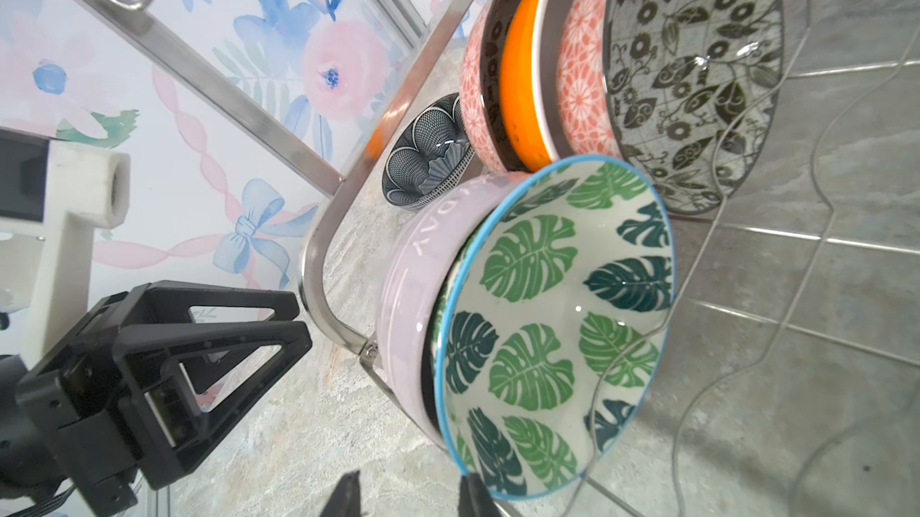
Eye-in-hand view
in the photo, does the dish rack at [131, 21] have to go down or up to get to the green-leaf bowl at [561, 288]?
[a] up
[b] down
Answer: [b]
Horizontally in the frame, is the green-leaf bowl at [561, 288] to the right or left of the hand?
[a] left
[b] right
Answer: [b]
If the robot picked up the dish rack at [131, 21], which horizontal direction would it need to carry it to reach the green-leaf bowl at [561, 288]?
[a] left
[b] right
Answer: [b]
